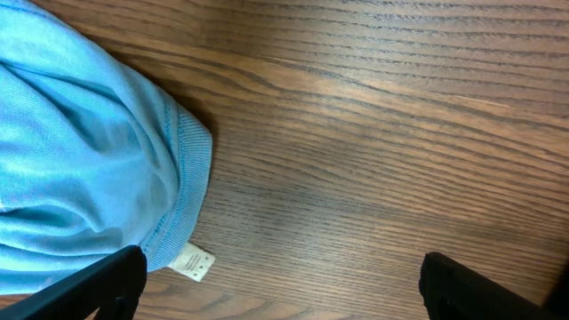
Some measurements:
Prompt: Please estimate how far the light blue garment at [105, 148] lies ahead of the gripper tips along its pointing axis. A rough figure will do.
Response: 7cm

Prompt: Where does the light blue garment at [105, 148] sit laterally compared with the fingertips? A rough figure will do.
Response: left 10cm

